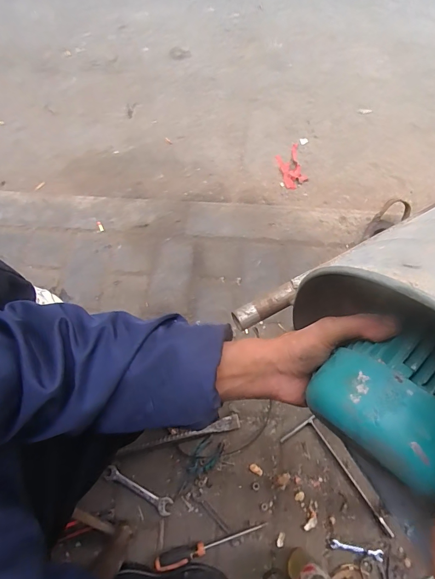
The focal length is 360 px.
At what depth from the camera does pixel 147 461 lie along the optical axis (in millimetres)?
879

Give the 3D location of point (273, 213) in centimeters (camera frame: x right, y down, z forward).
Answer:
(17.9, -24.4, 114.8)

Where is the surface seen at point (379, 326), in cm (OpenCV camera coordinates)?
(13.8, 3.2, 30.6)

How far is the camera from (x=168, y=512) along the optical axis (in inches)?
32.84

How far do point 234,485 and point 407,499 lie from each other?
47.8 centimetres

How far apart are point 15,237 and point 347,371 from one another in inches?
45.53

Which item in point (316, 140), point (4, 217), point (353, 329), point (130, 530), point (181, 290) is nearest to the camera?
point (353, 329)

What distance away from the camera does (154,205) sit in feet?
3.827

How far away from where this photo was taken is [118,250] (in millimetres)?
1105

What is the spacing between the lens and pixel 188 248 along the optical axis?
1082mm

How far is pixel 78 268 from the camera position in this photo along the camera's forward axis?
1.088 m

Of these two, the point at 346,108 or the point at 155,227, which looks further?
the point at 346,108

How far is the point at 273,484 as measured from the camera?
0.856 metres

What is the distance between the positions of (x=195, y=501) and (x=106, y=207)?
0.895m

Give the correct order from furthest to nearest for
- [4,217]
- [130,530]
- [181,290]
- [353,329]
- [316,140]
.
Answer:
[316,140] > [4,217] > [181,290] > [130,530] > [353,329]

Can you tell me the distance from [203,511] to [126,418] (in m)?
0.618

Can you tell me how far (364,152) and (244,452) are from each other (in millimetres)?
1212

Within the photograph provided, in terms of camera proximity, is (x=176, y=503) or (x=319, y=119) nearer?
(x=176, y=503)

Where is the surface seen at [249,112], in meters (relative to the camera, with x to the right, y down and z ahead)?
(0.133, -0.751, 1.522)

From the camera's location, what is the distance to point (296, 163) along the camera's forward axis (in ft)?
4.584

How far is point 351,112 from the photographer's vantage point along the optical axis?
1.498 m

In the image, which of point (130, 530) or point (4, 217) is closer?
point (130, 530)

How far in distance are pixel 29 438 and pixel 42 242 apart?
906mm
